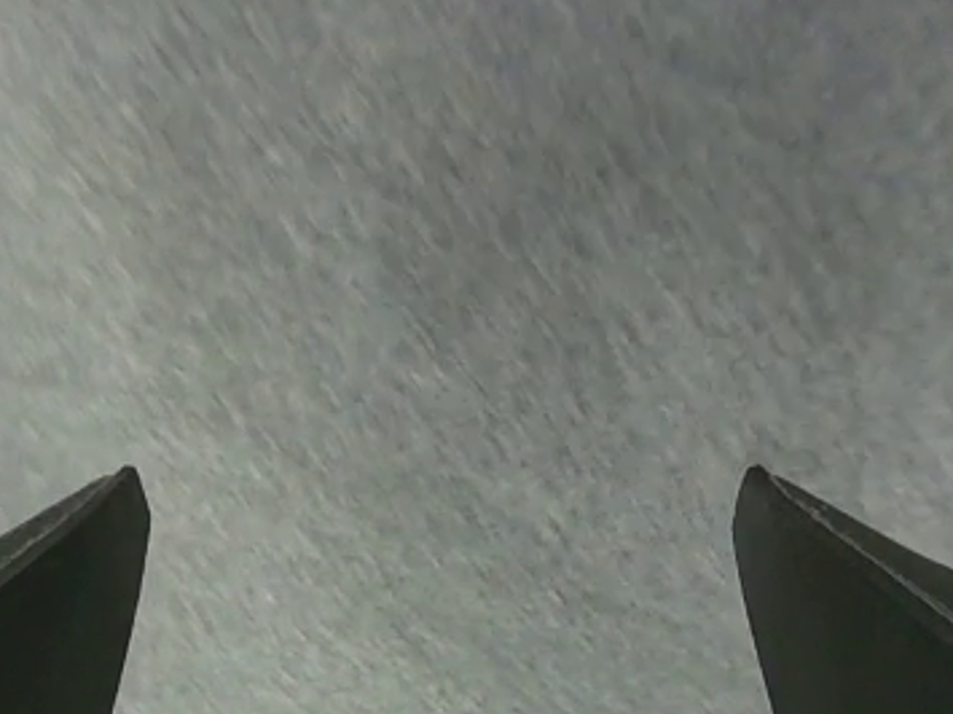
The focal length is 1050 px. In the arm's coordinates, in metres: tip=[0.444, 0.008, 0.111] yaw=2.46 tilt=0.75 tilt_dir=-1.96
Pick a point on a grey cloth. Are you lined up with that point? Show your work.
Grey cloth: at (436, 138)
Where the gripper would land if lowered straight down: (547, 391)
Error right in the image ≈ -0.025 m
Error up in the image ≈ 0.057 m
Image right, in the arm's axes = (cos(yaw), sin(yaw)) = (cos(2.46), sin(2.46)) = (-0.777, 0.630)
Image up, in the arm's axes = (-sin(yaw), cos(yaw)) = (-0.630, -0.777)
Move = error right × image right + error up × image up = -0.025 × (-0.777, 0.630) + 0.057 × (-0.630, -0.777) = (-0.016, -0.060) m
Goal = tip + move = (0.444, 0.008) + (-0.016, -0.060) = (0.428, -0.052) m
Length of the move = √((-0.016)² + (-0.060)²) = 0.062 m
Lined up (within 0.02 m)? 0.062 ≥ 0.02, so no
